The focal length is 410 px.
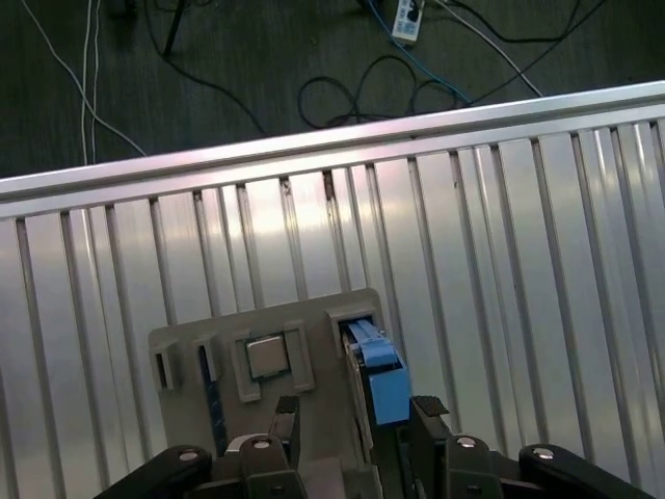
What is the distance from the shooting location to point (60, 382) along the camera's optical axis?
0.36 metres

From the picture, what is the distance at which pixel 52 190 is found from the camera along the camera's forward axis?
373 millimetres

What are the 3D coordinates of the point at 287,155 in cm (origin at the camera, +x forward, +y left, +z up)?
(38.6, 4.0, 9.2)

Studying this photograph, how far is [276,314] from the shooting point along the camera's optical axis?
0.37 meters

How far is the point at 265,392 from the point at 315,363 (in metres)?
0.05

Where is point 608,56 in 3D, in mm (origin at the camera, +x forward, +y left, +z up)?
(1283, -876, 622)

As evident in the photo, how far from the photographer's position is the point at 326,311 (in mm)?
363

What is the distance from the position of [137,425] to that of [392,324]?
24.6 cm

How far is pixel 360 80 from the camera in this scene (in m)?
1.24

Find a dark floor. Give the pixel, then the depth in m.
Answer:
(209, 104), 1.216 m

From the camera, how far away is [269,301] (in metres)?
0.37

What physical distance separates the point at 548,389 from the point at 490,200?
184 mm

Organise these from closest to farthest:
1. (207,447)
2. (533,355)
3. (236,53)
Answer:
(207,447), (533,355), (236,53)

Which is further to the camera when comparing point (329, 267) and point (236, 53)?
point (236, 53)

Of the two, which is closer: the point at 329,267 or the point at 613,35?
the point at 329,267

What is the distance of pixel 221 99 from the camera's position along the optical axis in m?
1.22

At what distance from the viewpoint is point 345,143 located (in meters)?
0.38

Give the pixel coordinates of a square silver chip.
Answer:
[267,359]

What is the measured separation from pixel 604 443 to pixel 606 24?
1418mm
